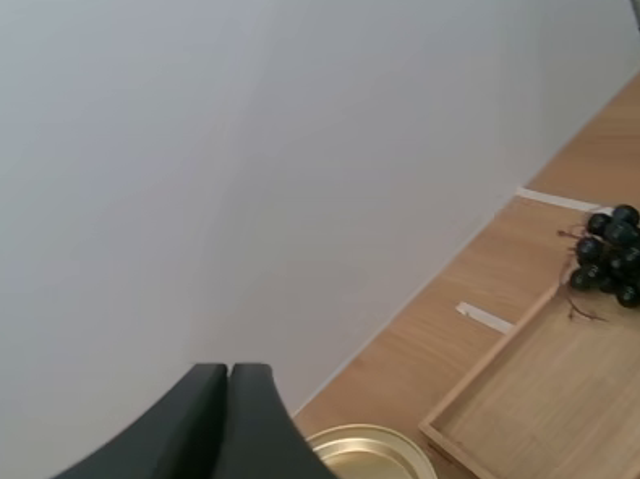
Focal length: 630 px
the spot at 180,426 z distance from camera (cm) = 9
estimated 3D distance, the spot at 446,453 to the spot at 384,161 (cm) = 28
Euclidean the spot at 180,426–the spot at 551,117 (cm) = 73
the spot at 551,117 z-depth (cm) = 73
distance camera to the spot at 49,60 (cm) = 46
sensor-to-spot at 55,442 distance (cm) = 53
camera distance difference the spot at 337,421 vs the spot at 446,453 (cm) = 11
